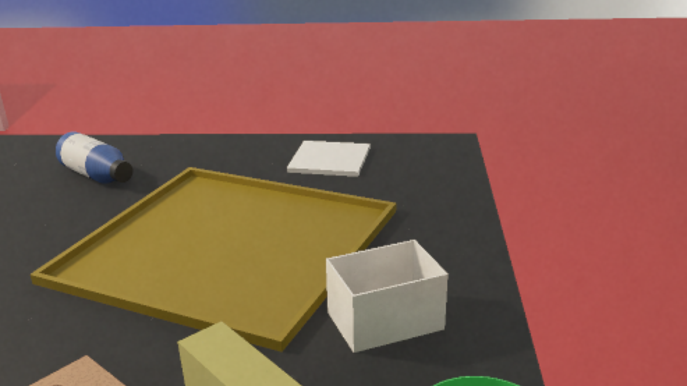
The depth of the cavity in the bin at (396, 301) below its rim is 6.3 centimetres.
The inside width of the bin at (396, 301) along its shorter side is 6.9 centimetres.
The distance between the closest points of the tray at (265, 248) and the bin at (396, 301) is 1.3 centimetres.
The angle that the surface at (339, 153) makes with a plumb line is 90°.
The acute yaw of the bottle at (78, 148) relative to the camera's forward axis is 48°.
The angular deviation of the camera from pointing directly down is 64°.
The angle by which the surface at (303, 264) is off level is 0°.
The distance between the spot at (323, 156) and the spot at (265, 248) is 27.1 centimetres.
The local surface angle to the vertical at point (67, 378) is 89°.
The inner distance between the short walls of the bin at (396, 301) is 9.4 centimetres.
